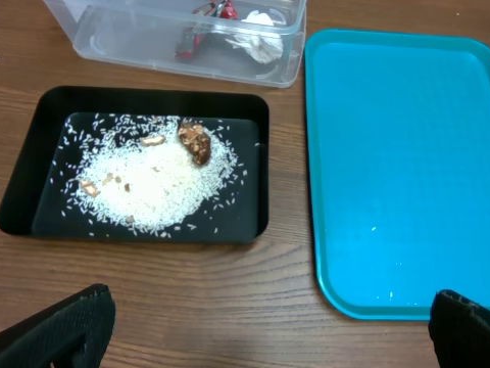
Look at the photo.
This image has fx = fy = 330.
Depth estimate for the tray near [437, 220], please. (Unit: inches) about 15.8 in
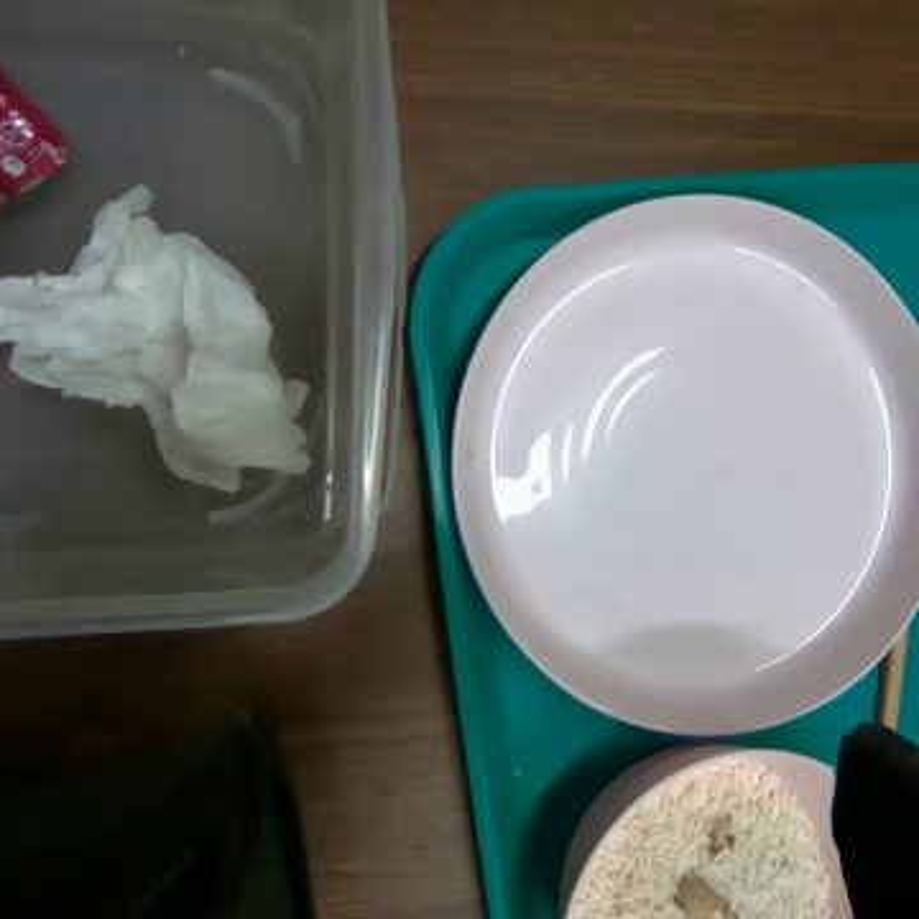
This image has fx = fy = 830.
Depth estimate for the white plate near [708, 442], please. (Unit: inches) about 11.9 in
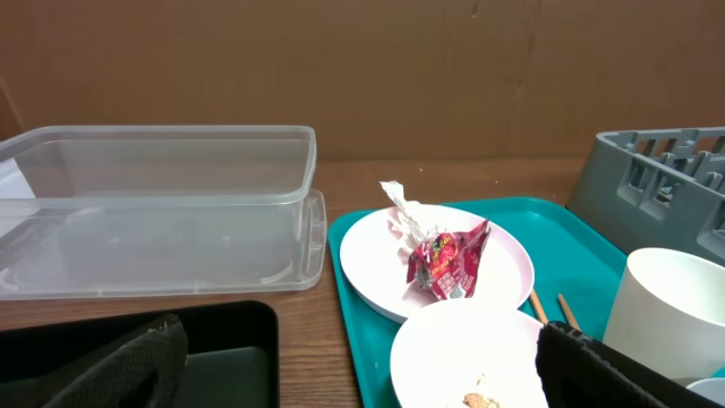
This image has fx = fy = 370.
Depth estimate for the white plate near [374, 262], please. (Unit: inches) about 14.7 in
